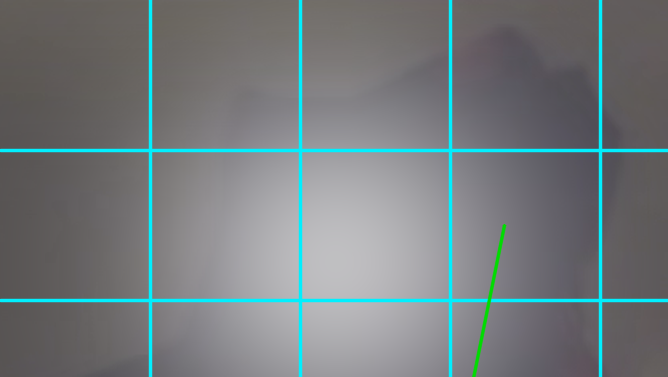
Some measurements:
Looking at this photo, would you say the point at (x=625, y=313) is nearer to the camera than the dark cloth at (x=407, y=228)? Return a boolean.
False
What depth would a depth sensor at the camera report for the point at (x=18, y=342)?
17.1 centimeters
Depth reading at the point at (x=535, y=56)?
22.0 centimeters
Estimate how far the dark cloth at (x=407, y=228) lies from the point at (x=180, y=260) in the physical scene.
8.2 centimeters
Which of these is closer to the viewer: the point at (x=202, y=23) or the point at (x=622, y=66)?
The point at (x=202, y=23)
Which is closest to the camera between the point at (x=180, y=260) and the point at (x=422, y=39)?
The point at (x=180, y=260)
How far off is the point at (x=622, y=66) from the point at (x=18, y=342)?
32.2 centimeters
